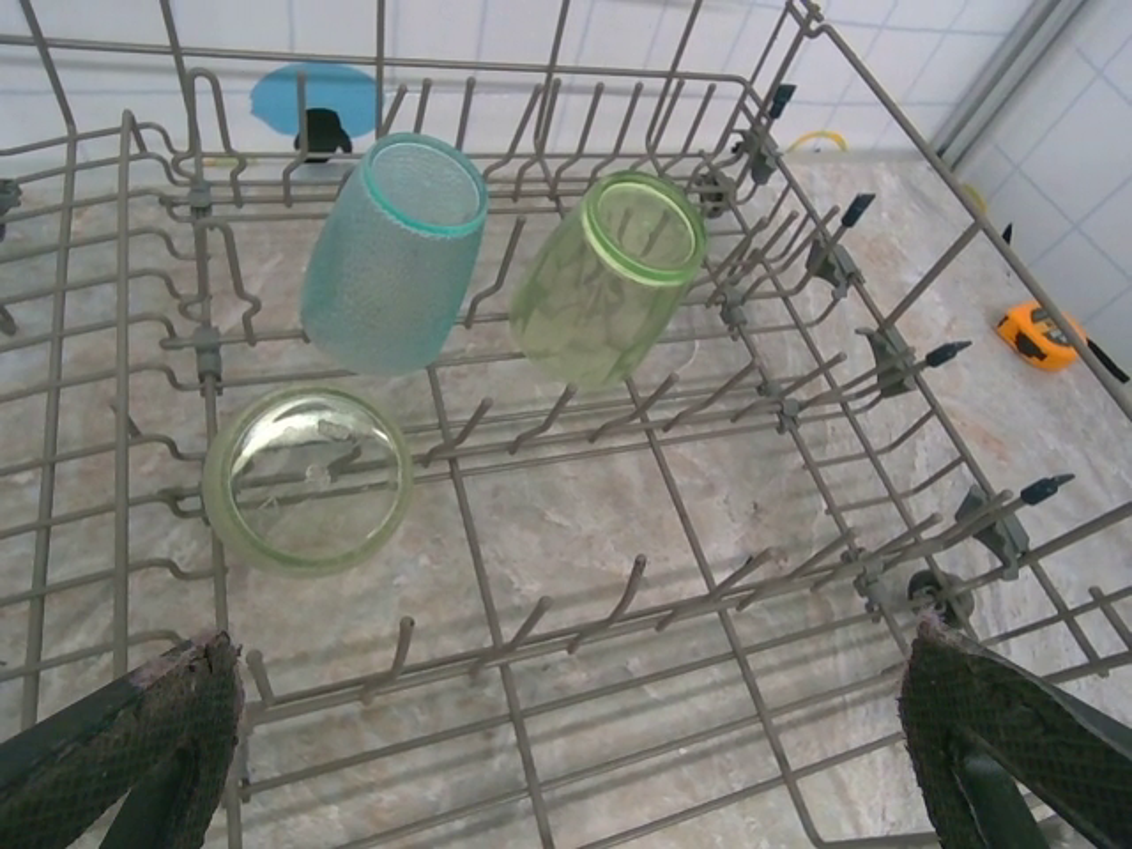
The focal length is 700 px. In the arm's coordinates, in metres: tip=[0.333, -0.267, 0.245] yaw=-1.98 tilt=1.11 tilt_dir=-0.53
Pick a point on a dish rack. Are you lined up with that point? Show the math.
Dish rack: at (800, 588)
Going straight down, the gripper lands at: (432, 827)
Error right in the image ~ 0.170 m
Error up in the image ~ 0.108 m
Image right, in the arm's axes = (cos(yaw), sin(yaw)) = (cos(-1.98), sin(-1.98)) = (-0.398, -0.917)
Image up, in the arm's axes = (-sin(yaw), cos(yaw)) = (0.917, -0.398)
Move = error right * image right + error up * image up = 0.170 * (-0.398, -0.917) + 0.108 * (0.917, -0.398) = (0.031, -0.199) m
Goal = tip + move = (0.333, -0.267) + (0.031, -0.199) = (0.364, -0.466) m
Length of the move = sqrt(0.031**2 + (-0.199)**2) = 0.201 m
Lined up (within 0.02 m)? 0.201 >= 0.02, so no
